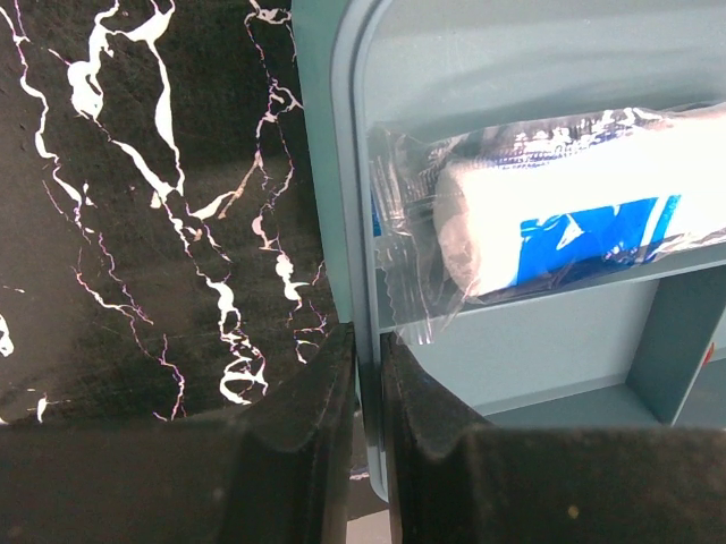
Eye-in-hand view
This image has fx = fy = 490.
| the surface at x=144, y=377 distance from lens | 26.6cm. |
| the surface at x=158, y=25 camera depth | 18.0cm. |
| d(the surface at x=158, y=25, the surface at x=94, y=190) | 7.3cm. |
| direct distance the surface at x=144, y=377–the surface at x=431, y=215 | 21.7cm. |
| the surface at x=431, y=215 or the surface at x=94, y=190 farther away | The surface at x=94, y=190. |
| lens-to-surface at x=352, y=256 distance | 10.2cm. |
| the surface at x=617, y=145 to the surface at x=452, y=256 straight line | 4.2cm. |
